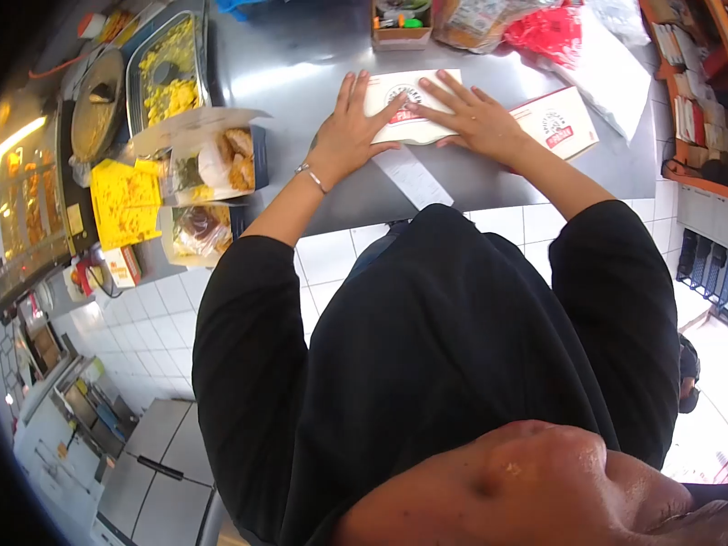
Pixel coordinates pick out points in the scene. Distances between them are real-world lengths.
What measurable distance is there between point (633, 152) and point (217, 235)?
0.924 meters

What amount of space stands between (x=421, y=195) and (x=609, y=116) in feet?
1.456

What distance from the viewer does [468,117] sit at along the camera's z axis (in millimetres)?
325

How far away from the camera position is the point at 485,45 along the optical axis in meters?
0.314

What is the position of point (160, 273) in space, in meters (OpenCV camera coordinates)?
(-0.544, 0.003, 0.595)

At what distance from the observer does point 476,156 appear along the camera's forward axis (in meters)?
0.429

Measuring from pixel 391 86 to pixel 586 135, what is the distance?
0.343 m

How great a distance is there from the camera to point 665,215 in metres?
1.049

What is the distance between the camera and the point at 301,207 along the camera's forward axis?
0.342 meters

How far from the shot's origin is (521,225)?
1.306m

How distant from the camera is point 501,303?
0.195 metres

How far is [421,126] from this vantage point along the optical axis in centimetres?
35.7

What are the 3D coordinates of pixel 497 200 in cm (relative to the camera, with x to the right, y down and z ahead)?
(23.9, -13.4, 45.4)

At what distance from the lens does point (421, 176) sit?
1.447ft

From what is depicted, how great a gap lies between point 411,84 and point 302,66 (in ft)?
1.719

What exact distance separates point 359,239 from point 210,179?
0.925m

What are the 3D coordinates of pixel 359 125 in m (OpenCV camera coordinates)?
(-0.012, -0.200, 0.342)
